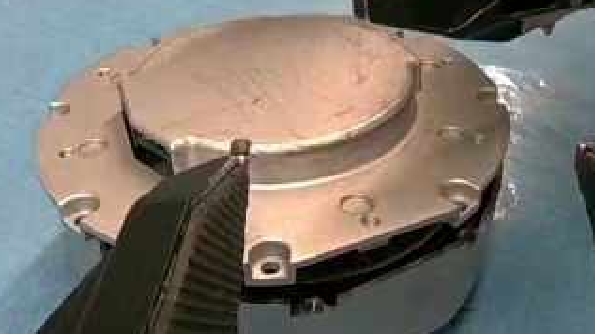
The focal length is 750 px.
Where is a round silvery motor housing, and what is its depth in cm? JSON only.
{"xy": [374, 126], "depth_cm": 13.4}
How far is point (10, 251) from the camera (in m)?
0.159
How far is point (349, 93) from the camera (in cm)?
14.1
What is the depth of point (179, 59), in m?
0.153
